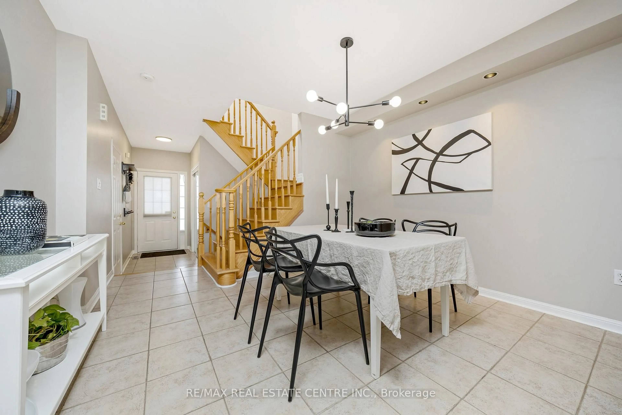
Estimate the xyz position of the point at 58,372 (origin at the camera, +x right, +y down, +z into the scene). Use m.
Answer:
(-1.25, 0.82, 1.20)

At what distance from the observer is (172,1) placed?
174 centimetres

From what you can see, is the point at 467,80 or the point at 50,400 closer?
the point at 50,400

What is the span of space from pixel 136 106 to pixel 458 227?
15.0 ft

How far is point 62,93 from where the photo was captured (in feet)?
6.52

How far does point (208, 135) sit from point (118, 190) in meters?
1.76

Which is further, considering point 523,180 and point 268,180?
point 268,180

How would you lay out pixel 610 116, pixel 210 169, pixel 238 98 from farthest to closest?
pixel 210 169
pixel 238 98
pixel 610 116

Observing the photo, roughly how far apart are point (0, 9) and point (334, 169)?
3.46 metres

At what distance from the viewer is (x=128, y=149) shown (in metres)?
4.86

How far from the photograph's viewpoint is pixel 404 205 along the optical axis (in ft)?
11.1

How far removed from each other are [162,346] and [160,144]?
4.92 m

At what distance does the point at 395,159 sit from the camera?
11.3 feet

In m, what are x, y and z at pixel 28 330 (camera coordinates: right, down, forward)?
(-1.01, 0.44, 0.86)

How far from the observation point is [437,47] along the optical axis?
2.24m

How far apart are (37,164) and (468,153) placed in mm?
3787

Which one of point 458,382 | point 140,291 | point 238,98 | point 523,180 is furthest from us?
point 238,98

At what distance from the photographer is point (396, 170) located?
343cm

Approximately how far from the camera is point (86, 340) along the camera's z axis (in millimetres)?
1497

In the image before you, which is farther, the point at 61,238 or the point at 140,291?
the point at 140,291

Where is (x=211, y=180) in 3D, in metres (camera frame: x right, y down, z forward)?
(-1.99, -0.53, 4.84)

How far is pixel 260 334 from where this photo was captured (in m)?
1.86

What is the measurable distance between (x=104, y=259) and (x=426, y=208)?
333 centimetres
